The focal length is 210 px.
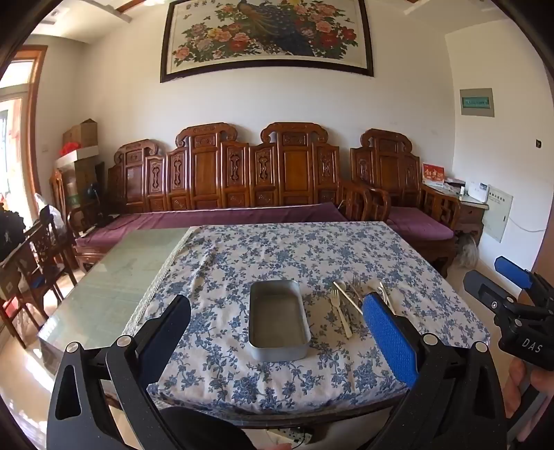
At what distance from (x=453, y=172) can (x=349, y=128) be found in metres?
1.32

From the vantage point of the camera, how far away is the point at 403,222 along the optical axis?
124.1 cm

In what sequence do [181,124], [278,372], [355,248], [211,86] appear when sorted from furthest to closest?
1. [181,124]
2. [211,86]
3. [355,248]
4. [278,372]

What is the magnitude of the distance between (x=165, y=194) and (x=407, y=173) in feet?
6.90

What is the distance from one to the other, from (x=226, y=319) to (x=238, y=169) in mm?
1317

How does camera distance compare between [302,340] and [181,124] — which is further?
[181,124]

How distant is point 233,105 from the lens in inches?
56.83

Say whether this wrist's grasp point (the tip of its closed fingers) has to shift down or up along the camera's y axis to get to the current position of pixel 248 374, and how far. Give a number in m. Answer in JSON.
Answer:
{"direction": "down", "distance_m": 0.237}

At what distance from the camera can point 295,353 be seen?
0.37 metres

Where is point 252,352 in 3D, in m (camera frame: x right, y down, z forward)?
(-0.046, 0.227, 0.370)

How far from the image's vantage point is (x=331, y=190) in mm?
1620

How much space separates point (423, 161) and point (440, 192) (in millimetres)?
451

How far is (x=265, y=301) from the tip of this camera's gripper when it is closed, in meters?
0.44

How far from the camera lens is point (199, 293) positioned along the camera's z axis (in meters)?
0.57

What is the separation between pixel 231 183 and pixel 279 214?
479 mm

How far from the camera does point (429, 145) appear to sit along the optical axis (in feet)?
5.05

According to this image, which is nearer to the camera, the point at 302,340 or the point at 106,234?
the point at 302,340

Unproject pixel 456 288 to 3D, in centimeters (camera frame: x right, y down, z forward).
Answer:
(138.0, 40.3, 116.3)

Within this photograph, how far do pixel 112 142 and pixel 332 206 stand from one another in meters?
2.13

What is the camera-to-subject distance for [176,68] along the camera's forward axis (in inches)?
48.88

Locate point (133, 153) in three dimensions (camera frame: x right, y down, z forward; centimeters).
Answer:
(-129.4, -74.5, 150.1)

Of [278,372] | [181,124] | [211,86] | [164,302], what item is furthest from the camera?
[181,124]

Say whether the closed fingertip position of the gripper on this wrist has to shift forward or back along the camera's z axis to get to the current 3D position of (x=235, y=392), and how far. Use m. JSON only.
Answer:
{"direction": "forward", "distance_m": 0.180}

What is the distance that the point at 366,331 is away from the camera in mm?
438

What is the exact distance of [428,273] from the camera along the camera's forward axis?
61.4cm

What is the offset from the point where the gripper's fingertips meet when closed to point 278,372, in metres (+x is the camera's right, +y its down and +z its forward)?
(0.004, 0.234, 0.227)

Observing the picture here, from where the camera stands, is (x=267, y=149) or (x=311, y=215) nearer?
(x=311, y=215)
